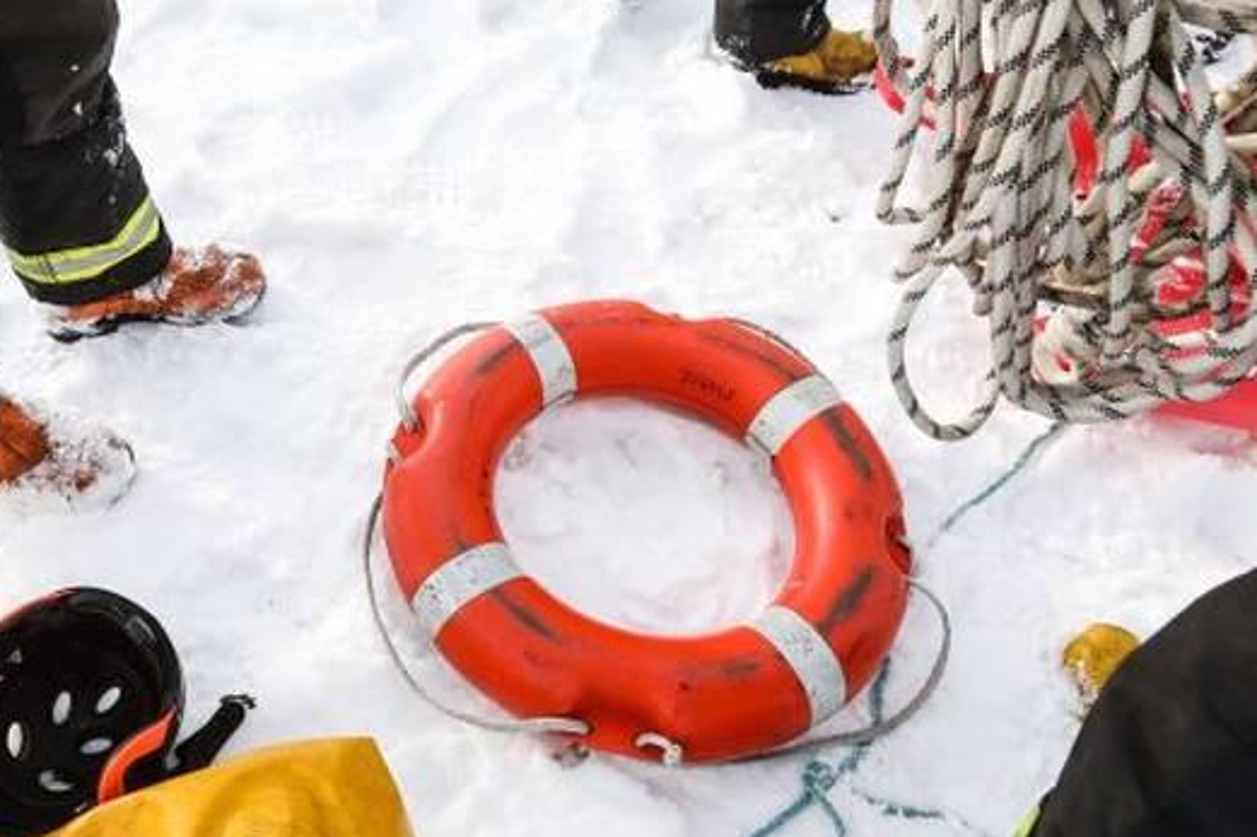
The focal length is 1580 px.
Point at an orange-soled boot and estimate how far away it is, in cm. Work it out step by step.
Position in the image: (170, 297)
Opposite edges: (47, 329), (261, 273)
Apparent size = √((261 - 47)² + (329 - 273)²) = 221 px
Physical size ≈ 31.1 cm
Depth = focal length × physical size / apparent size = 1580 × 31.1 / 221 = 222.3 cm
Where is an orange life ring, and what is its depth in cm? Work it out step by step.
Position in the image: (604, 657)
Opposite edges: (392, 442), (896, 625)
Apparent size = √((896 - 392)² + (625 - 442)²) = 536 px
Physical size ≈ 62.5 cm
Depth = focal length × physical size / apparent size = 1580 × 62.5 / 536 = 184.2 cm
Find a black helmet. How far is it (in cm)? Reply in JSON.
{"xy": [61, 720], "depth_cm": 175.8}
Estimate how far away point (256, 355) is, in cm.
221.9
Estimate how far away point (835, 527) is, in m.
1.86
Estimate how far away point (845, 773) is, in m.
1.77
